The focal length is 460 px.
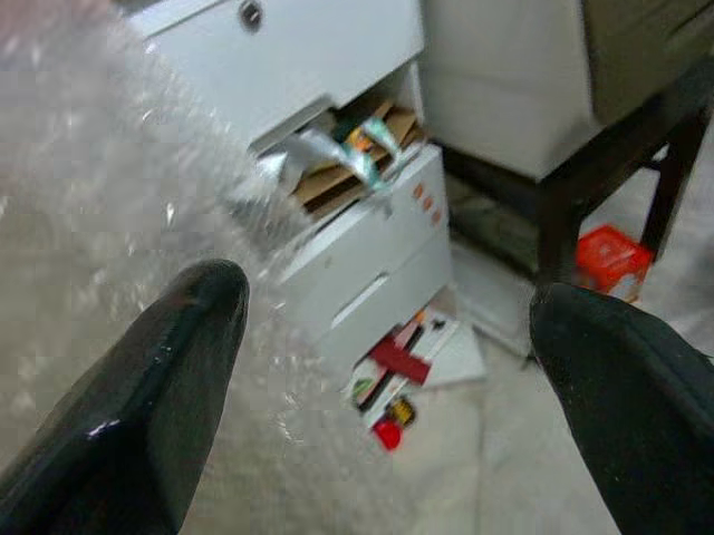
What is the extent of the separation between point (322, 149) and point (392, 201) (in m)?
0.144

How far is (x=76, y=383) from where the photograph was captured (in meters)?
0.063

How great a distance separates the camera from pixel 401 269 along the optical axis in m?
0.733

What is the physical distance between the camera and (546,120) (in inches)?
19.38

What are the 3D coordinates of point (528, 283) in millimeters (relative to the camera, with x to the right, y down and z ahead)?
(288, 24, 778)

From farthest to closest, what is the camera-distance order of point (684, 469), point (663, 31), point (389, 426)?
1. point (389, 426)
2. point (663, 31)
3. point (684, 469)

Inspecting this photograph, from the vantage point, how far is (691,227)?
99.7 centimetres

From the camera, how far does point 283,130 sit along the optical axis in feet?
1.545

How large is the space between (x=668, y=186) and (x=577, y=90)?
53.8 centimetres

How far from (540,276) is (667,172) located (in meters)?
0.342

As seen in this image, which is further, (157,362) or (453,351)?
(453,351)

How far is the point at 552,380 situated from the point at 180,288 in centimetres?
7.7

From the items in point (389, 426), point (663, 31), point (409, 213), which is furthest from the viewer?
point (389, 426)

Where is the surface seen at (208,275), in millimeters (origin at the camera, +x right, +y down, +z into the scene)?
(-30, 1, 88)

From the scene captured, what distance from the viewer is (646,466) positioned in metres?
0.068

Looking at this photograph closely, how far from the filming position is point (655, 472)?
6.6cm

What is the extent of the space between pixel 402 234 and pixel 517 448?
432 millimetres

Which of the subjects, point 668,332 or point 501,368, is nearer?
point 668,332

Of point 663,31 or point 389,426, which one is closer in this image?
point 663,31

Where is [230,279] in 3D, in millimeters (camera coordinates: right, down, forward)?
(-26, 2, 93)

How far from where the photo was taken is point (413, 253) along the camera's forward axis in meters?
0.741

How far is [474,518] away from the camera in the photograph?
29.09 inches
